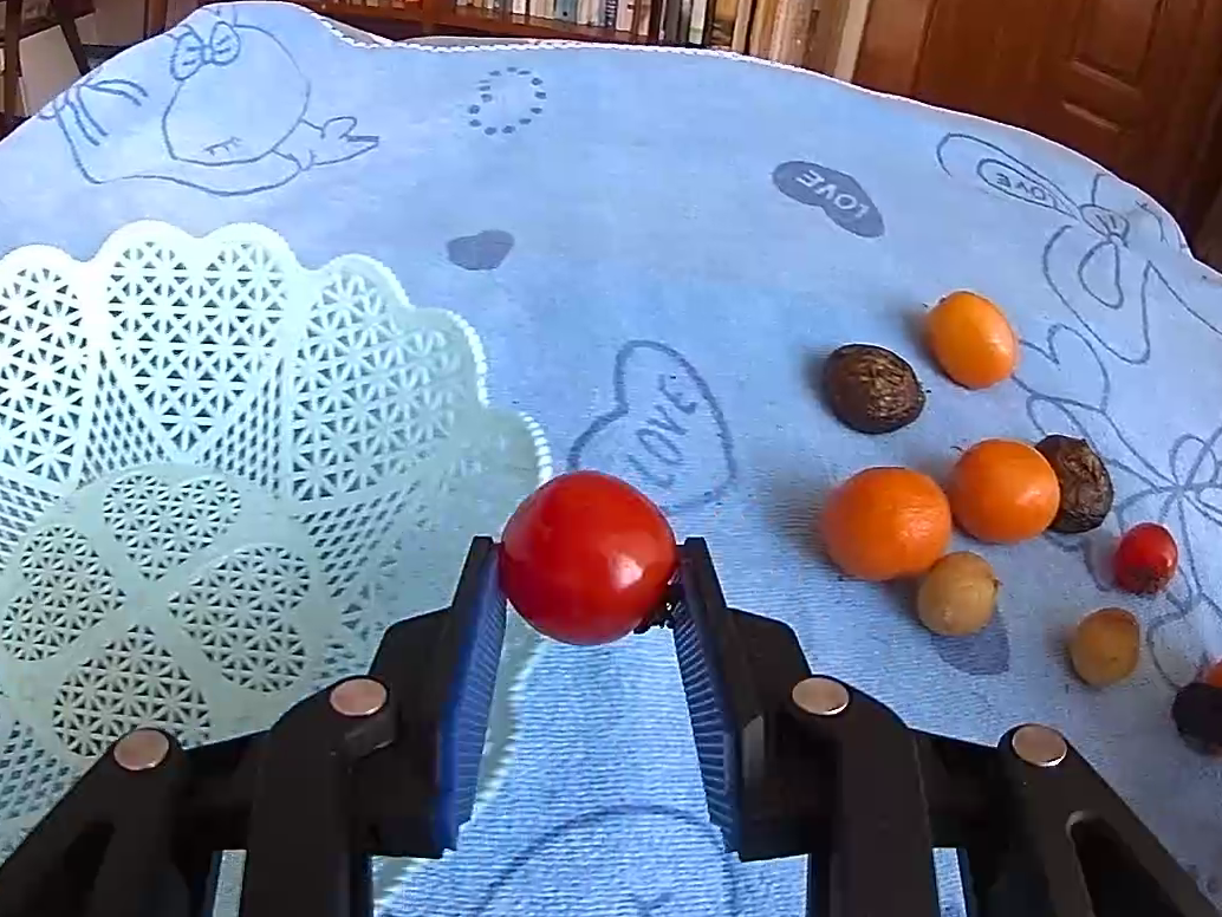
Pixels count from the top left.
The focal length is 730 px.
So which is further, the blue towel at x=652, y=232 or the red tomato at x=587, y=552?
the blue towel
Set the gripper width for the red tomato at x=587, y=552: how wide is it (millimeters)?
about 28mm
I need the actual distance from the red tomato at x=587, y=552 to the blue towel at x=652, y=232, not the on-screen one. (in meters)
about 0.259m
